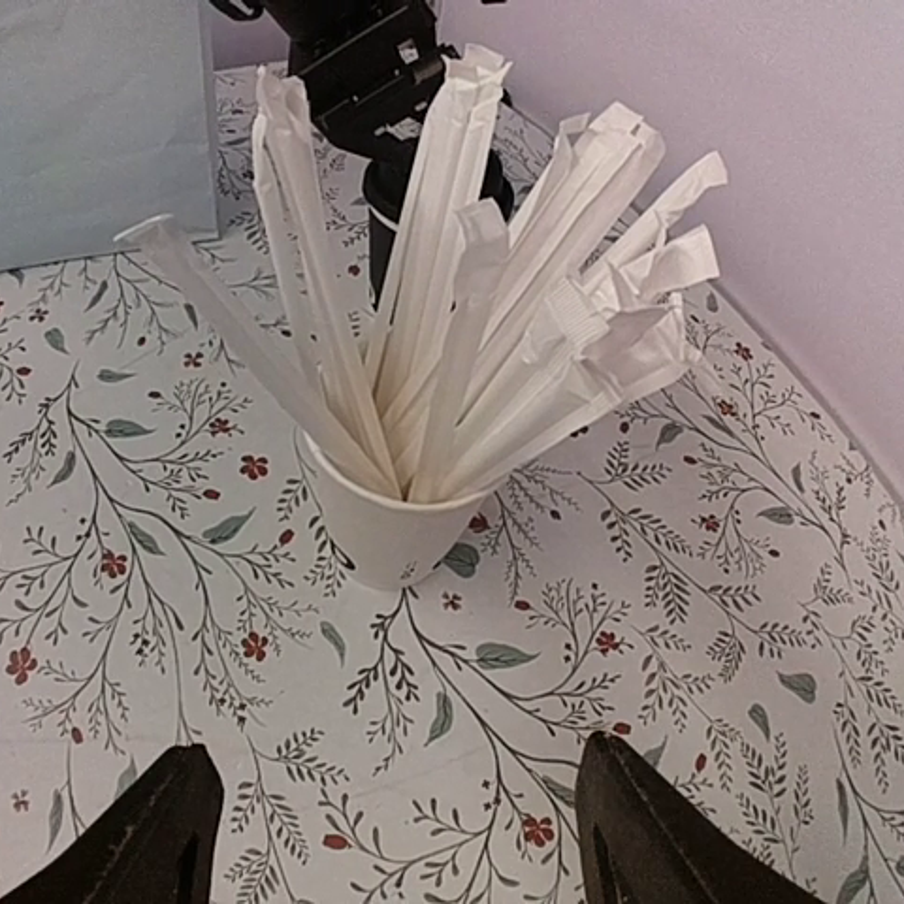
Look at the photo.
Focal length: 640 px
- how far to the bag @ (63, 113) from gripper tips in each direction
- It's 0.212 metres left, 0.138 metres up and 0.347 metres forward.
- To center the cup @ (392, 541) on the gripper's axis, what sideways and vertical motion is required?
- The alignment correction needed for the cup @ (392, 541) in the gripper frame is 0.002 metres right and 0.057 metres down.
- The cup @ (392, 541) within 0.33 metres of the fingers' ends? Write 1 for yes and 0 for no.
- 1
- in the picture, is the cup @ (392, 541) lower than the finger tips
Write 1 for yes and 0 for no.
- 0.
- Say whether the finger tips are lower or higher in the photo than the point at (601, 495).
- In the photo, the finger tips appear lower than the point at (601, 495).
